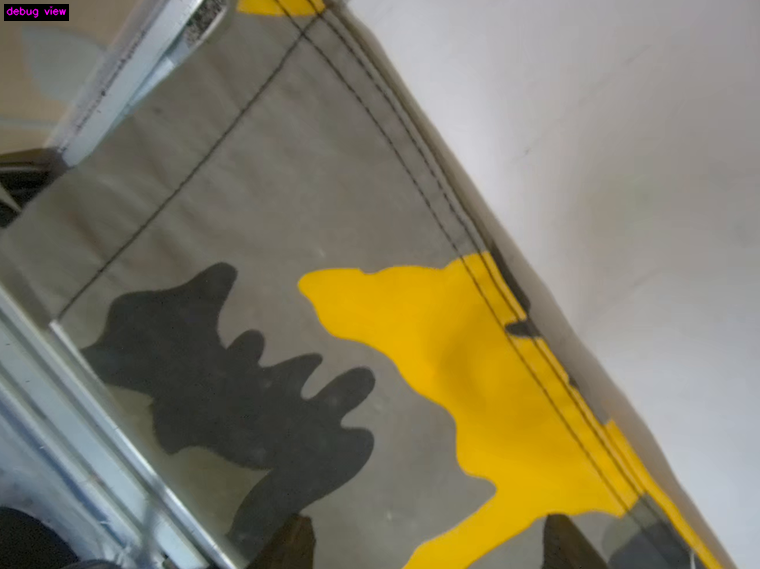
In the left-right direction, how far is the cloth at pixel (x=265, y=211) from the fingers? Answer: 5.1 centimetres to the left or so.
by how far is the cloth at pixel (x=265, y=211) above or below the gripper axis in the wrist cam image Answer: The cloth at pixel (x=265, y=211) is 6.0 centimetres up.
